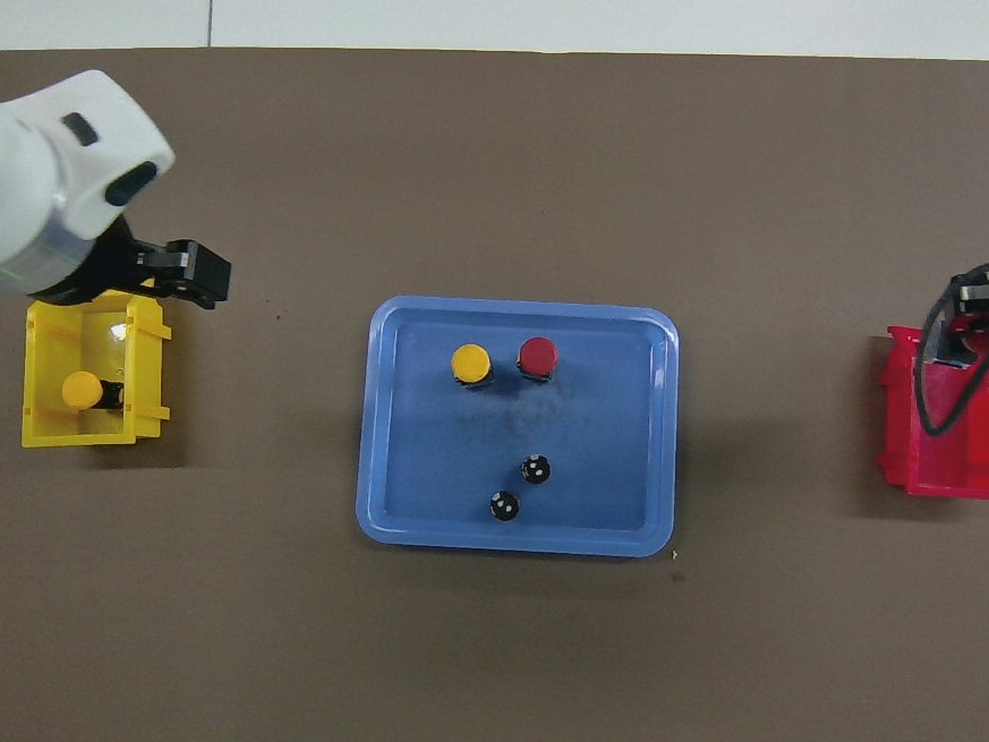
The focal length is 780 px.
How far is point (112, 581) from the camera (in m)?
0.827
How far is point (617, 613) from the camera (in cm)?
83.0
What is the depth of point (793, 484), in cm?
84.3
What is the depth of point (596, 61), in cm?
89.3
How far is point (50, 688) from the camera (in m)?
0.814
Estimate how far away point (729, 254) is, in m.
0.876
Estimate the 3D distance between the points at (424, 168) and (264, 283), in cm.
22.3
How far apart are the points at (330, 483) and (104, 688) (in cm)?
31.2
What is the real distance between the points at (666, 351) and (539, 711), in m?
0.405
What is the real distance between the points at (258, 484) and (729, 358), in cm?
53.3
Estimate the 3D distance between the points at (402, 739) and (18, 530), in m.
0.472
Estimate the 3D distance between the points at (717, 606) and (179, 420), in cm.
61.7
